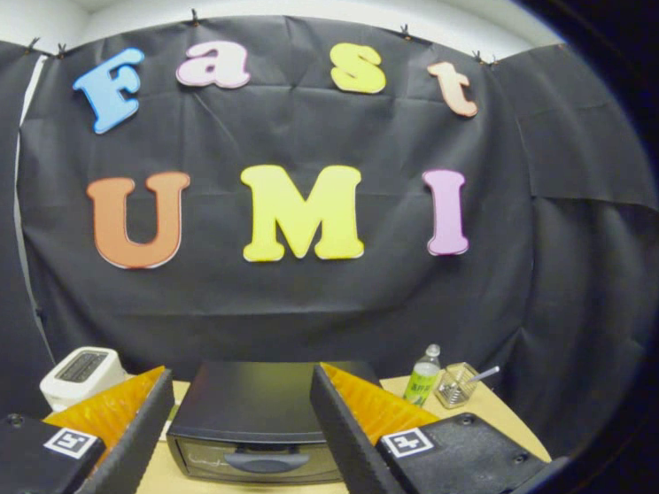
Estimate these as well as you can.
quick check: the toaster oven at pixel (251, 420) or the spot at (85, 306) closer to cam?
The toaster oven at pixel (251, 420) is in front.
Need the closer of the small green bottle at pixel (423, 380) and the white toaster at pixel (81, 374) to the camera.
The white toaster is closest.
Is the spot at (343, 114) less than 40 centimetres out from the lens? (yes/no)
no
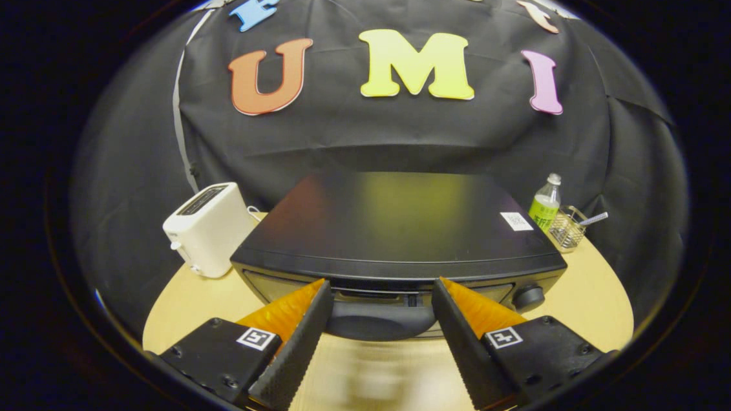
quick check: the green label at pixel (543, 211) or the round knob at pixel (528, 296) closer to cam?
The round knob is in front.
Need the closer of the white pop-up toaster at pixel (206, 229) and the black toaster oven at pixel (397, 229) to the camera.
The black toaster oven is closest.
Is the white label at pixel (517, 221) less than 13 centimetres out from the lens? (yes/no)
no
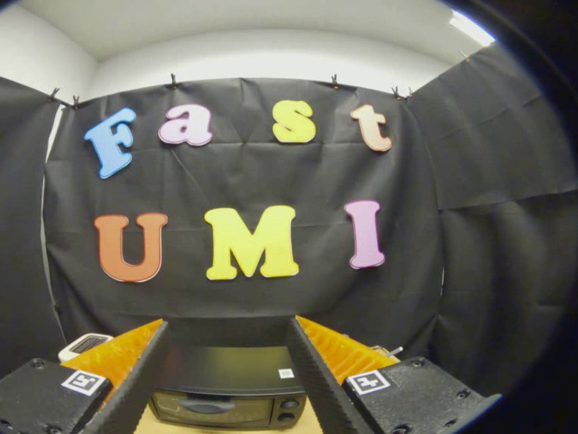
quick check: the spot at (312, 259) or the toaster oven at pixel (228, 392) closer to cam?
The toaster oven at pixel (228, 392) is in front.
Need the closer of the spot at (192, 374) and the spot at (104, 325) to the camera.
The spot at (192, 374) is closest.
Is the spot at (58, 346) less than 40 centimetres out from the lens? (yes/no)
no
